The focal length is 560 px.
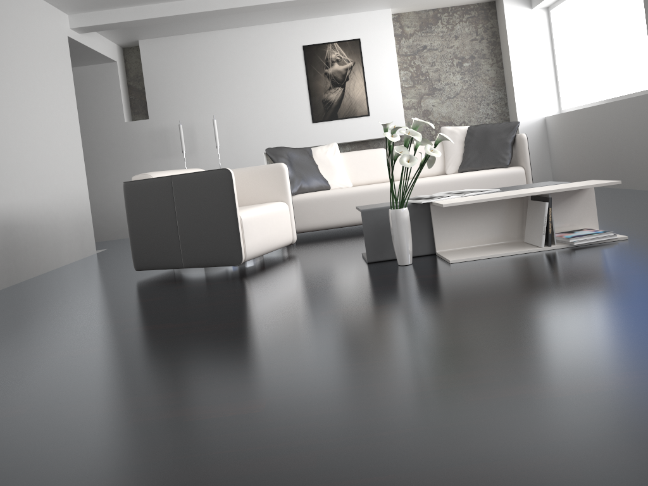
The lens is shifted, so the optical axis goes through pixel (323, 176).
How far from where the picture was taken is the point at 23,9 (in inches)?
192

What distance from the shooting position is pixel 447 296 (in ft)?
7.46

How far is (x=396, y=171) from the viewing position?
5.33 meters

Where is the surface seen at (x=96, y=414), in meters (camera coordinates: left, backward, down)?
(0.62, -1.51, 0.65)

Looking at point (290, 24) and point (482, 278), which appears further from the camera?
point (290, 24)

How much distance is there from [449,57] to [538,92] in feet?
4.04

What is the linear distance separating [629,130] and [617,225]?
2.27 metres

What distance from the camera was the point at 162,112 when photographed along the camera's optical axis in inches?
282

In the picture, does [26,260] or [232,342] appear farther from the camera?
[26,260]

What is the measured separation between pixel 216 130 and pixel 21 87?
2.48 m

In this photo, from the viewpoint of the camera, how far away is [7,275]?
13.6 ft

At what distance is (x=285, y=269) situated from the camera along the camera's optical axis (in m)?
3.37

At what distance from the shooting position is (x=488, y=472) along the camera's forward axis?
3.31ft

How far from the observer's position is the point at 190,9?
5818 mm

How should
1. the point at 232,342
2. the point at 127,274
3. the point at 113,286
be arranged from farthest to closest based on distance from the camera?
the point at 127,274
the point at 113,286
the point at 232,342

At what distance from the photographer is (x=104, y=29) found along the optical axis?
19.7 feet

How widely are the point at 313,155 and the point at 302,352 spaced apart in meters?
3.55

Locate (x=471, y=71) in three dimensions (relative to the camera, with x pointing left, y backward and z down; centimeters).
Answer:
(-197, -745, -140)

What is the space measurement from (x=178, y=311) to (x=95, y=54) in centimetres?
495

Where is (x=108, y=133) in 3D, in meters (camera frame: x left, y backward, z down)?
(2.77, -7.15, -0.54)

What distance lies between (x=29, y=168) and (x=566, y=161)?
19.0ft

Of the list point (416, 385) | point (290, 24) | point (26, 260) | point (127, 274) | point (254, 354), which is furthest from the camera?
point (290, 24)

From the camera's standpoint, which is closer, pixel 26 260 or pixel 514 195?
pixel 514 195
